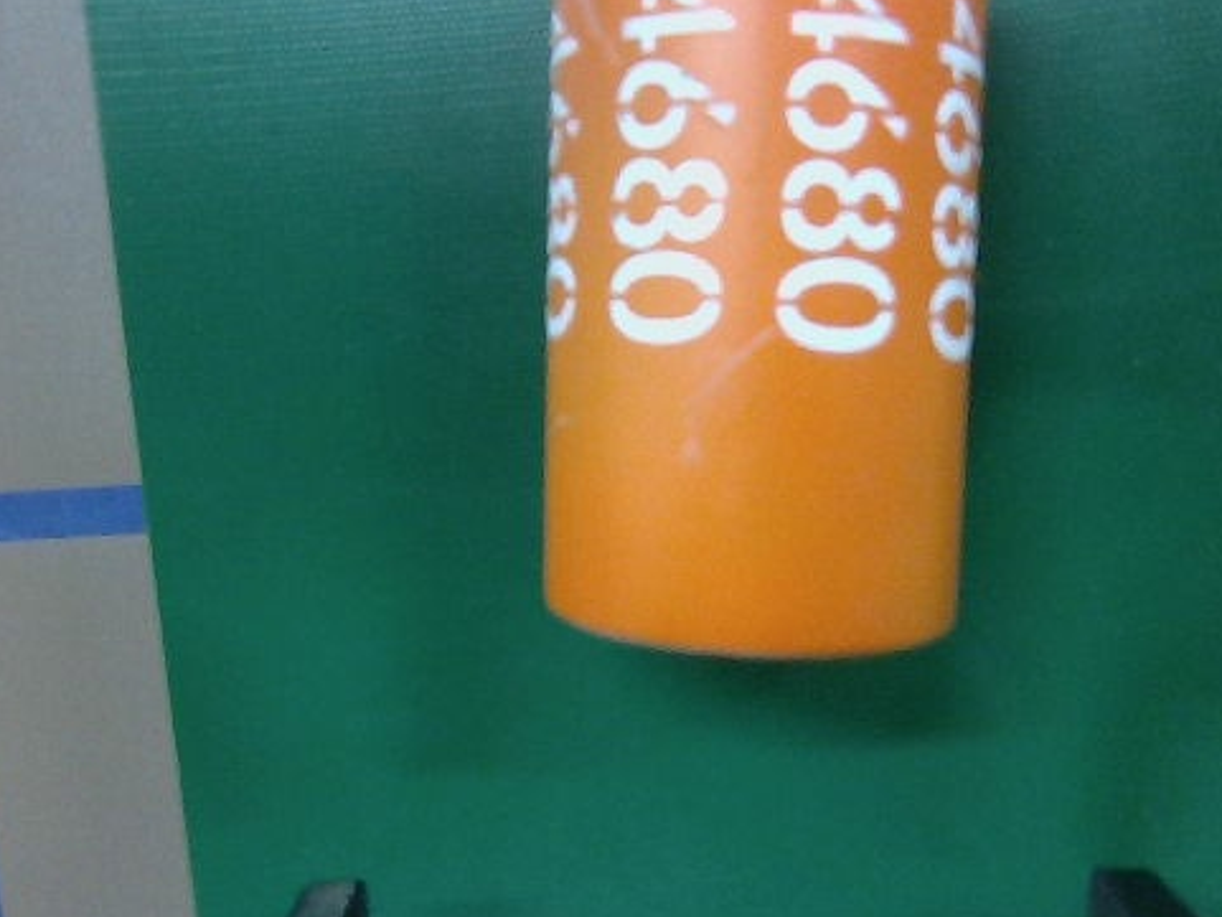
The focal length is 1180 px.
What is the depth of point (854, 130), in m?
0.112
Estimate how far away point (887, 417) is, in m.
0.117
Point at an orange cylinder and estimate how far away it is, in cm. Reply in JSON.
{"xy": [768, 31], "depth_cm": 11.0}
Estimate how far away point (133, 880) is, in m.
0.243
